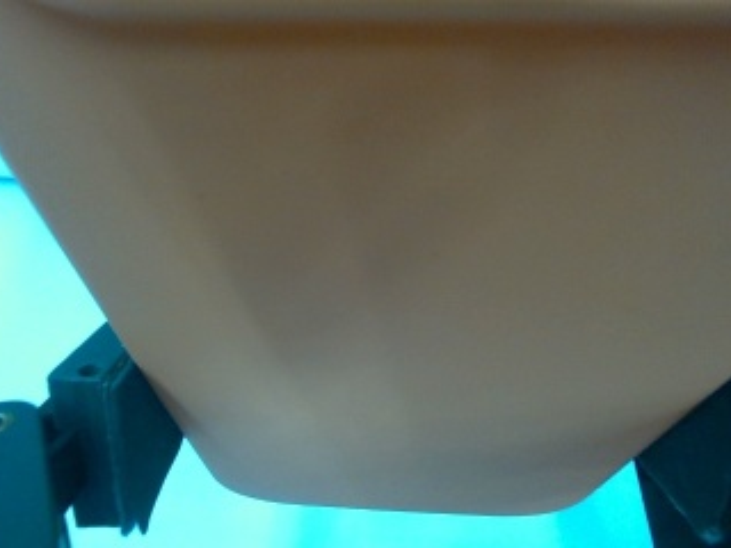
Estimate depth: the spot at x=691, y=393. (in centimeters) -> About 6.6 cm.
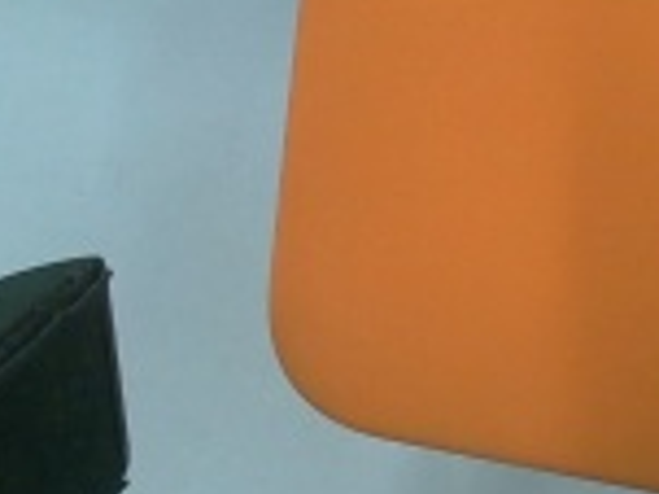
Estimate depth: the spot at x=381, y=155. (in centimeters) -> About 9.6 cm.
